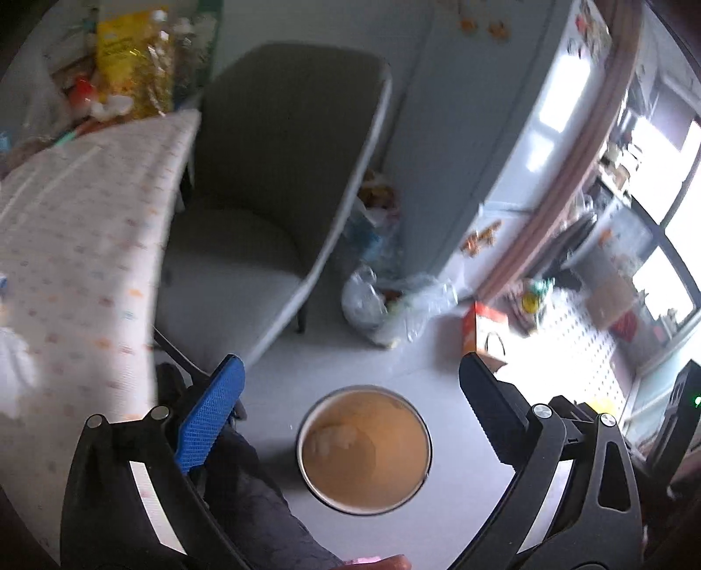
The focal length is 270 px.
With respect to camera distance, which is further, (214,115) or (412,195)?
(412,195)

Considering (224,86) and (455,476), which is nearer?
(224,86)

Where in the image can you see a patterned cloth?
(79, 263)

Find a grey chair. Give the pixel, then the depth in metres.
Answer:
(281, 176), 0.589 metres

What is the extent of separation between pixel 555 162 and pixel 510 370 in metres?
0.922

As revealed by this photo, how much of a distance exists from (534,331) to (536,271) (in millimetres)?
399

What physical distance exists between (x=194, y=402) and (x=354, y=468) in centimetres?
60.9

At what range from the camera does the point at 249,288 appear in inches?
20.25

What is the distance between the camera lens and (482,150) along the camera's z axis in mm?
661

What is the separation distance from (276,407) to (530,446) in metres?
0.844

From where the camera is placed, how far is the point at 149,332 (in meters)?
0.146

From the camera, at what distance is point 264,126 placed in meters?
0.535

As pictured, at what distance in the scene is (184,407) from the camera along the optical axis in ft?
0.226

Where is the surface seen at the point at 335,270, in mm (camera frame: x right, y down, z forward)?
(-65, -43, 1186)

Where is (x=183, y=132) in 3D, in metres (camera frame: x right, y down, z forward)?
(-0.257, -0.228, 0.310)

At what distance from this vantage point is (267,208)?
65.1 centimetres

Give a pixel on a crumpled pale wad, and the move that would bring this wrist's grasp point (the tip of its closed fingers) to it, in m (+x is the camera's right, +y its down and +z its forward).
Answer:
(335, 439), offset (-0.034, 0.348, 0.439)

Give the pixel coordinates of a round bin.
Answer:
(394, 478)

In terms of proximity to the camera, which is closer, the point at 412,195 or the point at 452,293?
the point at 452,293

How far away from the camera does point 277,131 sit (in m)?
0.541

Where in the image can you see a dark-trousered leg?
(254, 504)

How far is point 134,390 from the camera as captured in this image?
11.0 cm
